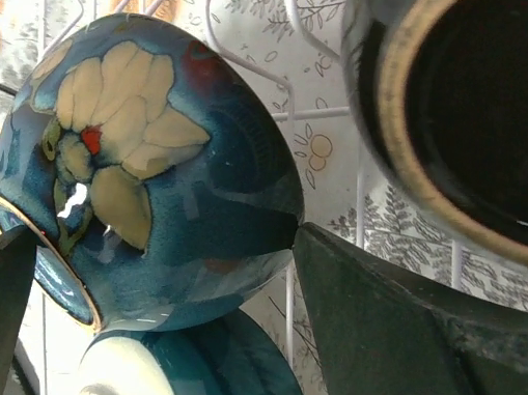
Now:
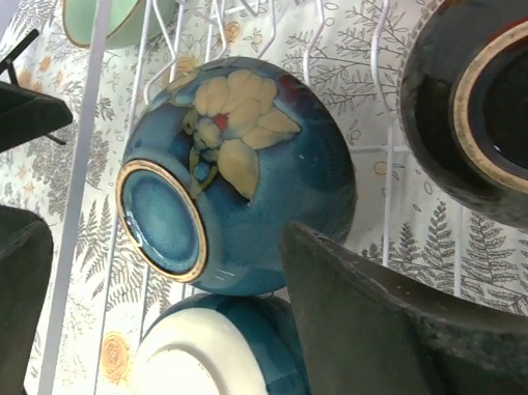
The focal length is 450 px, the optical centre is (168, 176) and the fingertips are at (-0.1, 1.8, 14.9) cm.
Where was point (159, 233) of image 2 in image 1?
[55, 278]
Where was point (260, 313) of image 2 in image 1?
[196, 346]
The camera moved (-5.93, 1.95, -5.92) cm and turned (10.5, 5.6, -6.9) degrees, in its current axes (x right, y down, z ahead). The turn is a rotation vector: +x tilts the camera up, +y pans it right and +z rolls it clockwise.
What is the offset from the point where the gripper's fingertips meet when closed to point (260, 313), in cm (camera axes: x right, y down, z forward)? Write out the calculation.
Match in image 1: (196, 346)
Lens distortion: small
With the camera's turn undone = (196, 346) rotated by (-10.5, -5.6, 6.9) degrees = (125, 448)
Parallax in x = 125 − 260 = -135 px
Pixels from centre = 125 − 168 = -43 px
Depth = (focal length × move right − pixels from centre × move ahead) / parallax = (450 × (-5.93) − (-43) × (-5.92)) / (-135) = (-2668.5 − 254.56) / (-135) = -2923.06 / (-135) = 21.7 cm
Right of the camera = (x − centre x) × depth / focal length = (260 − 168) × 21.7 / 450 = 4.4 cm
Down from the camera = (y − centre y) × depth / focal length = (313 − 176) × 21.7 / 450 = 6.6 cm
From the fingertips = (right, down, depth) − fingertips = (4.4, 6.6, 21.7) − (-0.1, 1.8, 14.9) = (4.5, 4.8, 6.8) cm
Is that point where the fingertips would close? no
